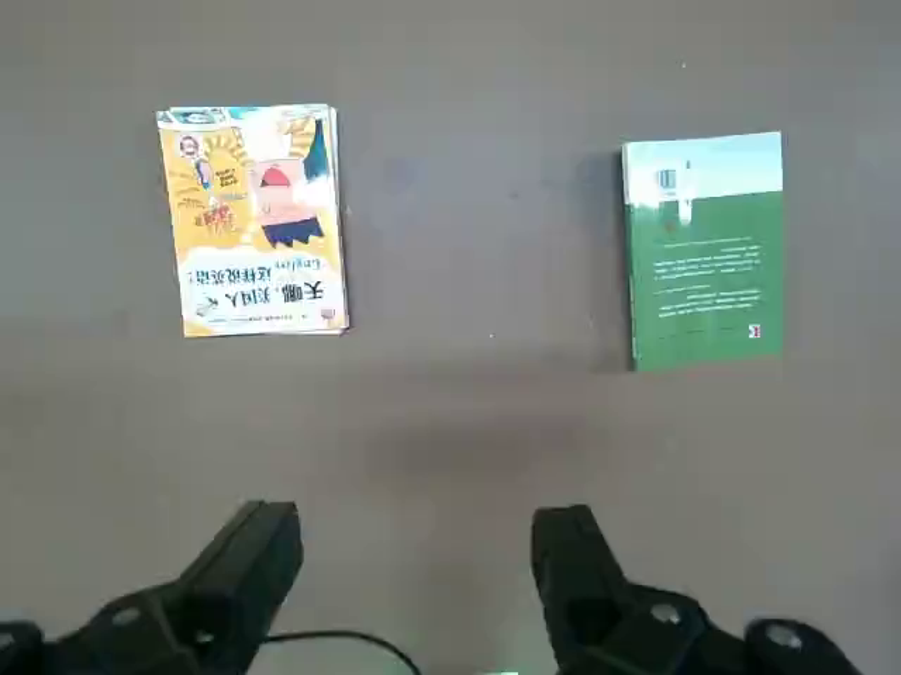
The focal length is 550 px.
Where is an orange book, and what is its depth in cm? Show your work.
Position in the image: (255, 217)
Opposite edges: (245, 107), (260, 334)
Span in the image = sqrt((260 - 245)**2 + (334 - 107)**2) = 227 px
Real span ~ 23.4 cm
Depth = focal length * real span / span in the image = 550 * 23.4 / 227 = 56.7 cm
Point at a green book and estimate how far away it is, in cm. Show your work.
Position in the image: (703, 252)
Opposite edges: (701, 138), (712, 359)
Span in the image = sqrt((712 - 701)**2 + (359 - 138)**2) = 221 px
Real span ~ 23.6 cm
Depth = focal length * real span / span in the image = 550 * 23.6 / 221 = 58.7 cm
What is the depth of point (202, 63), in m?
0.566
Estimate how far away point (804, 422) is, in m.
0.636
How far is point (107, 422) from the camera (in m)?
0.632
